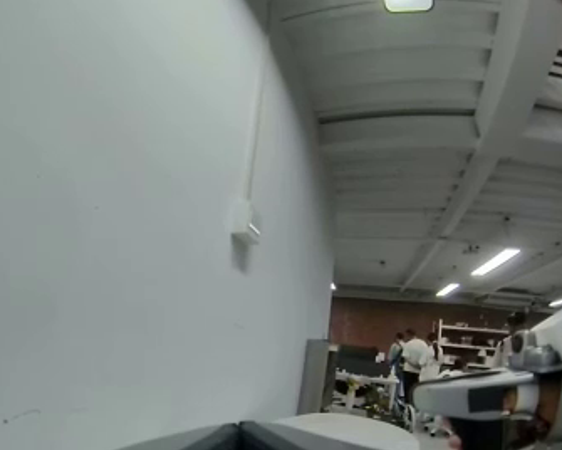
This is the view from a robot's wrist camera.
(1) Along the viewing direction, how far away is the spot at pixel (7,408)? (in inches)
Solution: About 4.6 in from the camera.
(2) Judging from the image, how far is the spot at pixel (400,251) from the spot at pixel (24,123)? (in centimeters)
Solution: 453.3 cm
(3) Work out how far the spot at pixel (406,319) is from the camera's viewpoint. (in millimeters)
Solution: I'd estimate 4660 mm.
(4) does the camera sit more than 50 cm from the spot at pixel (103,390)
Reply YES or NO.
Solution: NO.
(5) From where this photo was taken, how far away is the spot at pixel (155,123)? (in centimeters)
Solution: Approximately 40.6 cm.
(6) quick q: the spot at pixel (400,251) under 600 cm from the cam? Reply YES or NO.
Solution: YES.
